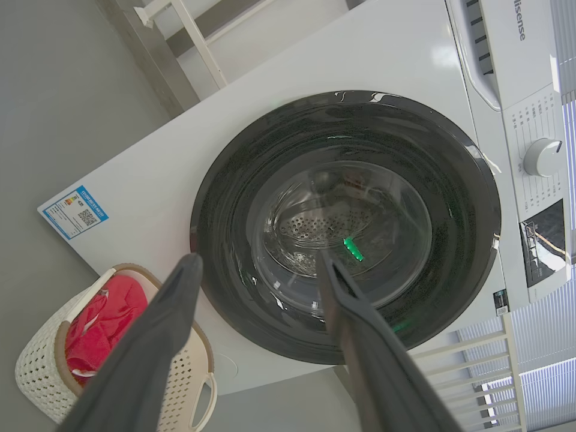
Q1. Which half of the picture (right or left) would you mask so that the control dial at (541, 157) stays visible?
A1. left

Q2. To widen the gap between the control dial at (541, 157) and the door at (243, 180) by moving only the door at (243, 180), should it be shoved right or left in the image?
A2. left

